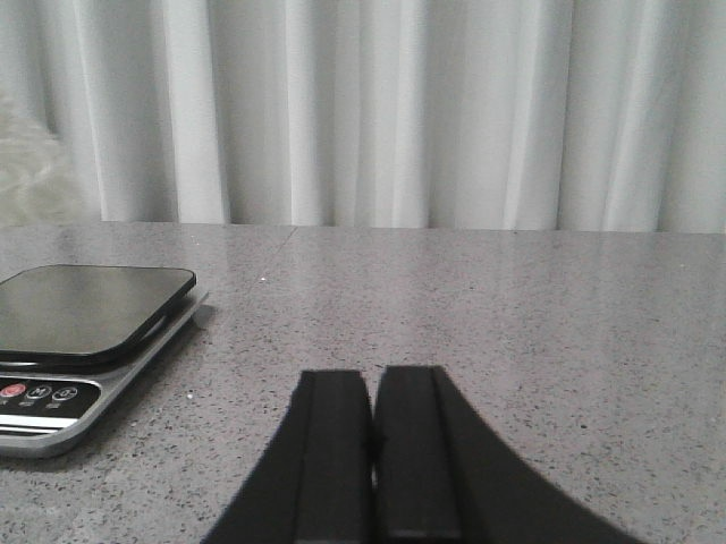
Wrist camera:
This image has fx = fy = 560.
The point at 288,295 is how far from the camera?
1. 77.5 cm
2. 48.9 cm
2
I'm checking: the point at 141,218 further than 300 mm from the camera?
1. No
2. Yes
2
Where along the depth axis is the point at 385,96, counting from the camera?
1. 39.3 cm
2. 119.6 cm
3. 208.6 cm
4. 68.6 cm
4
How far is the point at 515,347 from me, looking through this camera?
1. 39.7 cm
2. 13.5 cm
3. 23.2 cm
1
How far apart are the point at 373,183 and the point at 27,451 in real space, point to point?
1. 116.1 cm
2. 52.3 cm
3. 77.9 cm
2
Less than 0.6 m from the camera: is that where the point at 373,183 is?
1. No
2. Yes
1
